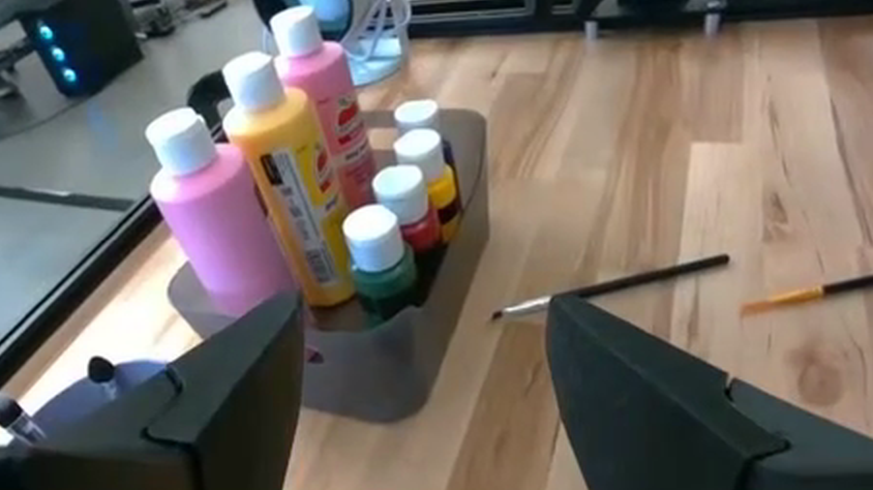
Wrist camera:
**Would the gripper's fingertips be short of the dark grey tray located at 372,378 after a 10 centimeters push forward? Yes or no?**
Yes

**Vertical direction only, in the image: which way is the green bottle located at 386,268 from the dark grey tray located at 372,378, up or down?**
up

